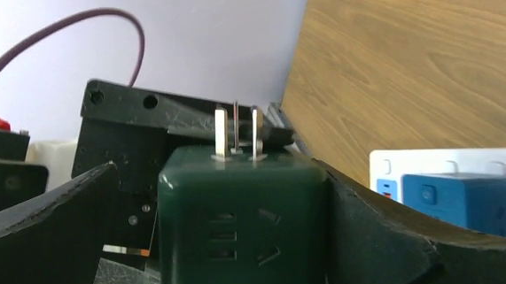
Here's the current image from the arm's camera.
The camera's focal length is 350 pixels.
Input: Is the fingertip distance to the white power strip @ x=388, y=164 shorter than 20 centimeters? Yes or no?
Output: no
